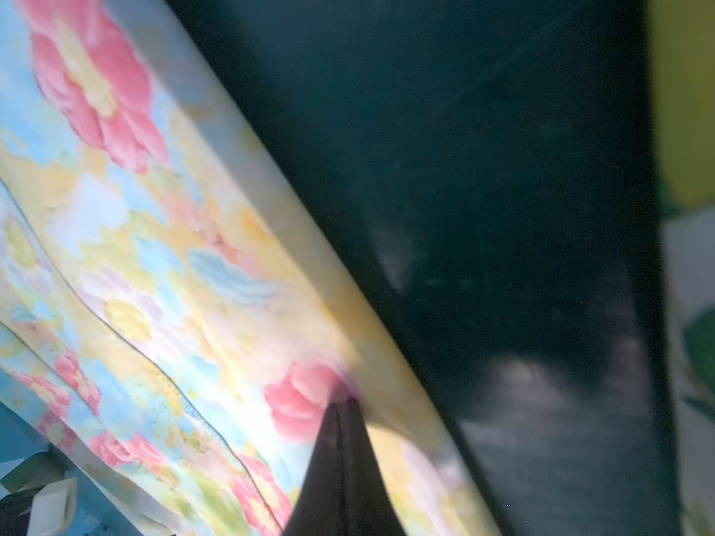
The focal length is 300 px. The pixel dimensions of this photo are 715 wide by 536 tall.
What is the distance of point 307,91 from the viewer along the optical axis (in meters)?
0.059

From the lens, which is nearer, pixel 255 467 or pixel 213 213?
pixel 213 213

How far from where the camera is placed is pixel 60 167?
9.6cm

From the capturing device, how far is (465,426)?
0.086m

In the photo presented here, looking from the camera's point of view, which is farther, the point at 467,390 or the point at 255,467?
the point at 255,467

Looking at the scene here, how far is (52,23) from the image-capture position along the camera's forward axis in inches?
2.70

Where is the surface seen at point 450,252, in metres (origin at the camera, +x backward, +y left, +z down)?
(-0.064, -0.019, -0.003)

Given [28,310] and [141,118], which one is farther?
[28,310]

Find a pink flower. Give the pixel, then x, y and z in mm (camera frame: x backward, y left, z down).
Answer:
(299, 402), at (-101, 20, 41)

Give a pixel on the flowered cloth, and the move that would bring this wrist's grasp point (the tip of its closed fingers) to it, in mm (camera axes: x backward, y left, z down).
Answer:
(113, 232), offset (-3, 79, -56)

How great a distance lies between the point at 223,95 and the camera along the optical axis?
0.065 m

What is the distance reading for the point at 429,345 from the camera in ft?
0.256

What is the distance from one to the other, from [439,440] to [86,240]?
0.142m

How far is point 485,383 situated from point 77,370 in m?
0.228

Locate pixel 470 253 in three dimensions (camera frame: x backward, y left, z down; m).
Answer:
(-0.063, -0.023, -0.003)

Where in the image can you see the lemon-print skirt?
(712, 232)

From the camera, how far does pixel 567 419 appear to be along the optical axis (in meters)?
0.073

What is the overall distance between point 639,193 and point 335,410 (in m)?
0.080

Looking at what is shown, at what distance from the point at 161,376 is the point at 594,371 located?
160 mm

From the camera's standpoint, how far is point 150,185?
0.082 meters
